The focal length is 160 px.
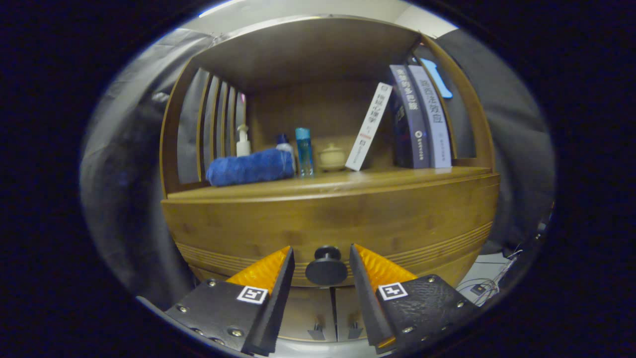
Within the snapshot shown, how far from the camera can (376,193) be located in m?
0.150

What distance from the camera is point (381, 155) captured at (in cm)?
49.6

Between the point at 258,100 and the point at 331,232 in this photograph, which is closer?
the point at 331,232

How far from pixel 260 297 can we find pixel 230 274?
172 millimetres

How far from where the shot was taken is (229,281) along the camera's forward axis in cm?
7.3

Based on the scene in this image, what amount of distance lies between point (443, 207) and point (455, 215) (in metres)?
0.027

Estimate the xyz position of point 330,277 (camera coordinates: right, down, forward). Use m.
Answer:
(0.008, 0.094, 0.124)

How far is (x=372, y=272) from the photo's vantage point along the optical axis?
0.093 meters

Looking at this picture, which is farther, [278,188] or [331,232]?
[278,188]

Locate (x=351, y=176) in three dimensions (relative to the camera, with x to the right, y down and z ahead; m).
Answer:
(0.045, -0.017, 0.244)

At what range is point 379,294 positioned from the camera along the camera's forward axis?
62 millimetres

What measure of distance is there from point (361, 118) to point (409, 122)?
0.273 m

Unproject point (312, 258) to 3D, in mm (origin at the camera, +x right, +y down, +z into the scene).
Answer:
(-11, 92, 162)

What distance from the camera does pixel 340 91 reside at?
19.17 inches

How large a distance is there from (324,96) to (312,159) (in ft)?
0.900

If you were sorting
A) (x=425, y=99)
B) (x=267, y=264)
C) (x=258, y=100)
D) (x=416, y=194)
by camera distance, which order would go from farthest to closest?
(x=258, y=100) > (x=425, y=99) > (x=416, y=194) > (x=267, y=264)

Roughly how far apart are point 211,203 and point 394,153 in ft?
1.676

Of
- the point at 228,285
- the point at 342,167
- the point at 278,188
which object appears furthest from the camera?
the point at 342,167

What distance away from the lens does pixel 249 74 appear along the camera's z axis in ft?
1.144

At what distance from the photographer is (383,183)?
0.162 m

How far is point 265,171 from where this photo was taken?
0.947 feet

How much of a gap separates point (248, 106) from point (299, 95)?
0.197 meters

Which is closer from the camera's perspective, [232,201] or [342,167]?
[232,201]
